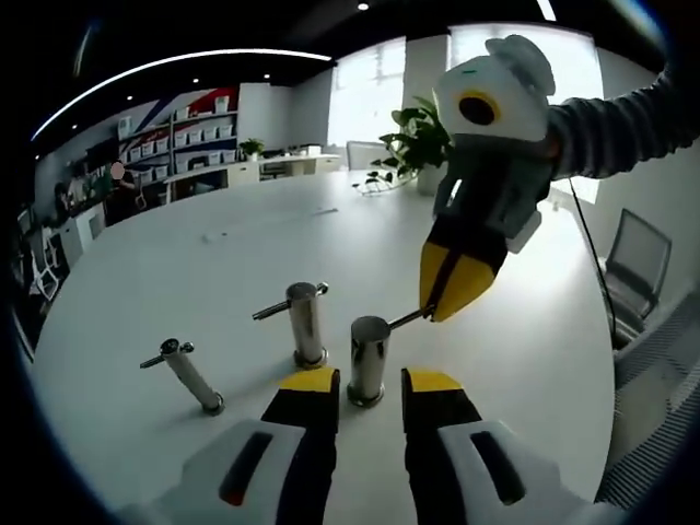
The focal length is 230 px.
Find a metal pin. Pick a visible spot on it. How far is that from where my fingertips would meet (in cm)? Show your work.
Where the fingertips would meet: at (372, 375), depth ≈ 11.6 cm
Metal pin: at (370, 333), depth ≈ 10.9 cm
Forward = object depth - fingertip depth = 10.9 - 11.6 = -0.7 cm
Right of the fingertips ≈ -0.1 cm
Down from the fingertips ≈ -2.7 cm
Distance = √(forward² + right² + down²) = √((-0.7)² + (-0.1)² + (-2.7)²) = 2.8 cm
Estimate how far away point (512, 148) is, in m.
0.114
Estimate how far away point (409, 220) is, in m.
0.478
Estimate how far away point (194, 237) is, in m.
0.353
